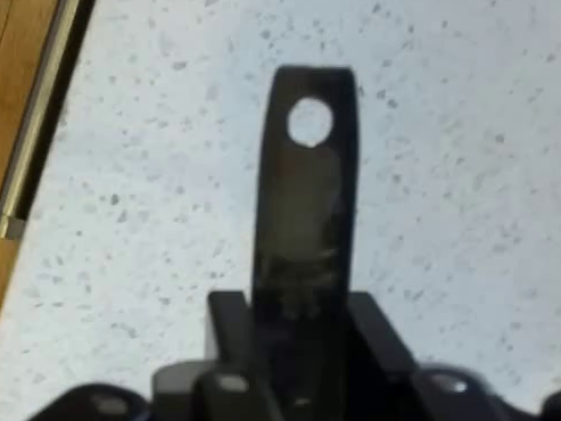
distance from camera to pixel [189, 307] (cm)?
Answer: 29.1cm
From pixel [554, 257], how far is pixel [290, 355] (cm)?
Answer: 19.0cm
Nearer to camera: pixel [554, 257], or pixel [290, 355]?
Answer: pixel [290, 355]
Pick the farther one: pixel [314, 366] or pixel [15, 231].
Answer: pixel [15, 231]
